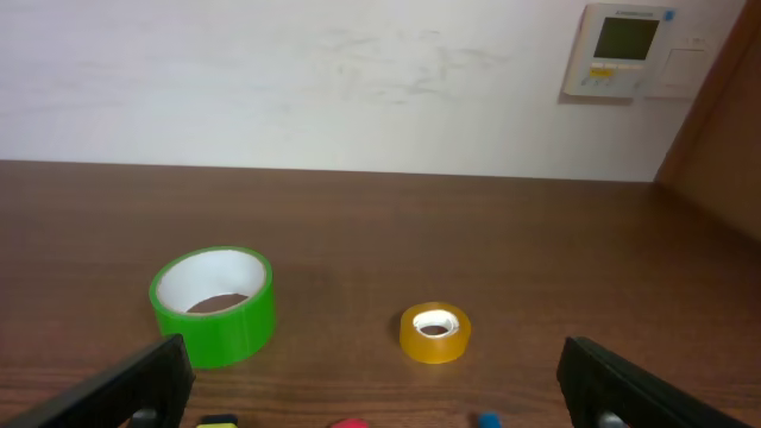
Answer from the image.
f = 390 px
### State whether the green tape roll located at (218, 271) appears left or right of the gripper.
Left, as far as I can tell.

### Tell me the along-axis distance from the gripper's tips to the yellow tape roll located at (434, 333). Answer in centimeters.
Roughly 17.9 cm ahead of the tips.

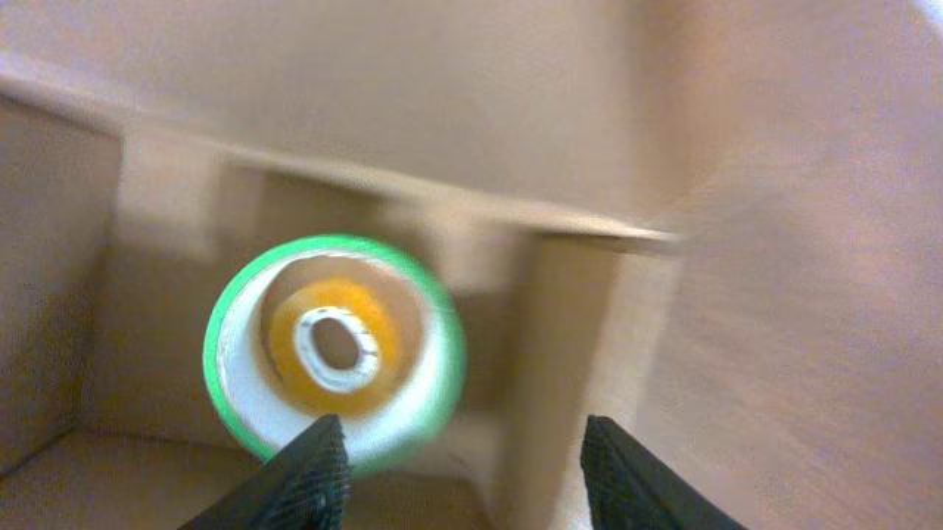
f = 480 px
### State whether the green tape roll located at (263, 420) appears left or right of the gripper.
Left, as far as I can tell.

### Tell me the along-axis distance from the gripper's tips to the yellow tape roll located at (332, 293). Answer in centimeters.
Roughly 11.9 cm ahead of the tips.

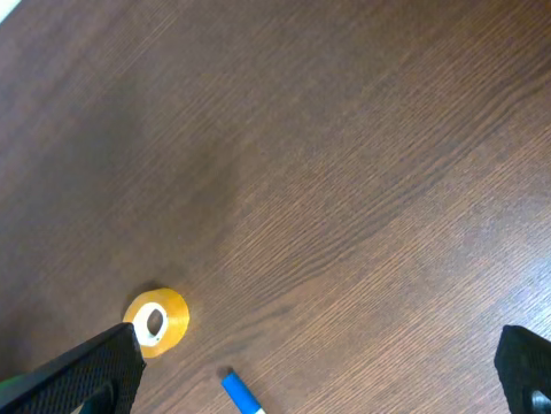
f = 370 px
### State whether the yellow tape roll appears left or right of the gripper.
Left, as far as I can tell.

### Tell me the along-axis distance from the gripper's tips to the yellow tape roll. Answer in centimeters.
Roughly 18.5 cm ahead of the tips.

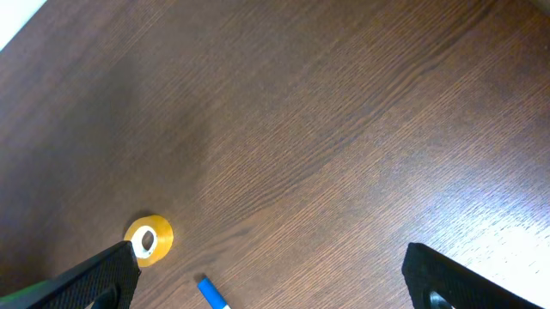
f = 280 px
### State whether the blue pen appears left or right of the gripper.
Left, as far as I can tell.

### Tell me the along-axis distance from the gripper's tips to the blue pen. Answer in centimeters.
Roughly 14.8 cm ahead of the tips.

